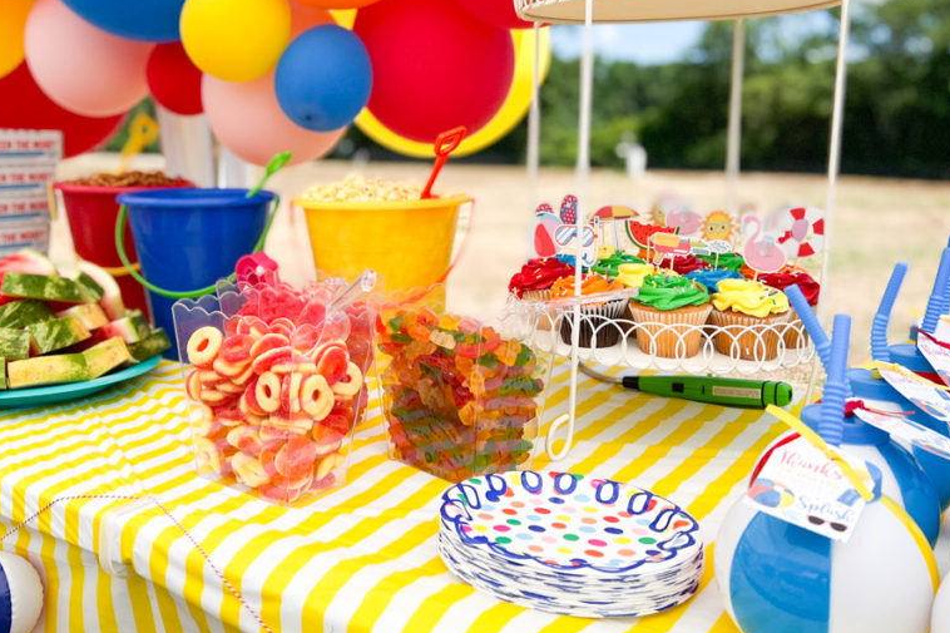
* **more distant of the yellow balloon at <491, 125> / the polka dot paper plate at <570, 543>:** yellow balloon
* **the polka dot paper plate at <570, 543> actual length (cm):** 19
